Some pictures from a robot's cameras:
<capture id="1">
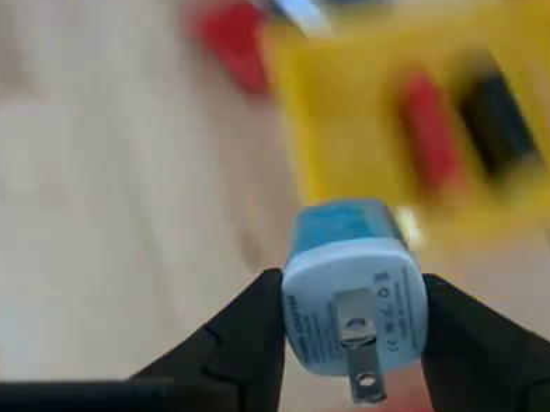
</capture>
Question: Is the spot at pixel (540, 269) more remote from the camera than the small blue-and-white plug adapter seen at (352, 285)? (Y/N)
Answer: Y

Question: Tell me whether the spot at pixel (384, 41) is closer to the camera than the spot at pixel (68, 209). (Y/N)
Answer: Y

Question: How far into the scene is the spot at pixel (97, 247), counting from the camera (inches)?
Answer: 9.9

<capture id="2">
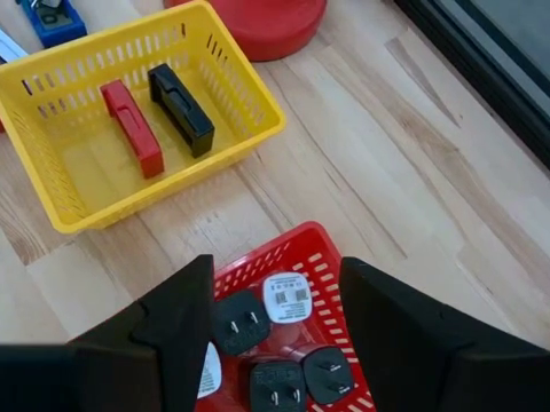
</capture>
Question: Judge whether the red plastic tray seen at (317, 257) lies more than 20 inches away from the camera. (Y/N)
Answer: N

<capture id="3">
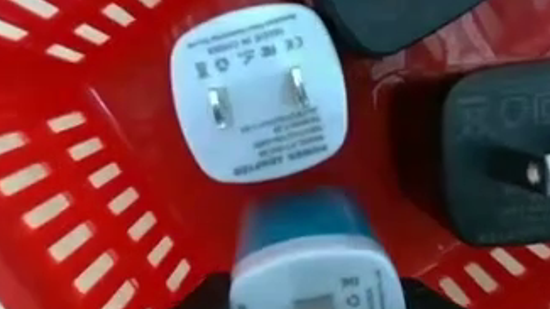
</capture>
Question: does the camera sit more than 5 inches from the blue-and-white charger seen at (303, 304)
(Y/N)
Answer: N

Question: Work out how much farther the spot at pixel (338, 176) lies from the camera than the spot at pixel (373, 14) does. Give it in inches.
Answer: 1.8

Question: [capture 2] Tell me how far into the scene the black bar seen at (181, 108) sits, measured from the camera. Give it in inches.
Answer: 10.0

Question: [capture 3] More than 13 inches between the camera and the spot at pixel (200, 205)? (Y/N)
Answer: N

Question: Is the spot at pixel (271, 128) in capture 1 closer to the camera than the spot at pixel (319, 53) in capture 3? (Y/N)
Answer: N

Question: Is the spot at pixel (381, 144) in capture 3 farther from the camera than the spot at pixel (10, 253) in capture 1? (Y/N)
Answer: N

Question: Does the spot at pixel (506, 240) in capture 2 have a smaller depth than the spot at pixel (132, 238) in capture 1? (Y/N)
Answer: N

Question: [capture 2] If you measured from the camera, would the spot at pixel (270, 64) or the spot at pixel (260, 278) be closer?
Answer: spot at pixel (260, 278)

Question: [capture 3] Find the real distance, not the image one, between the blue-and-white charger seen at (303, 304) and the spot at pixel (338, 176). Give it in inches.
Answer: 2.1

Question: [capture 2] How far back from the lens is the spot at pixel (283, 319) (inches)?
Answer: 8.8

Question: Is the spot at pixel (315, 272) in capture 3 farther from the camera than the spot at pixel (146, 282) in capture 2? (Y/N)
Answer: N

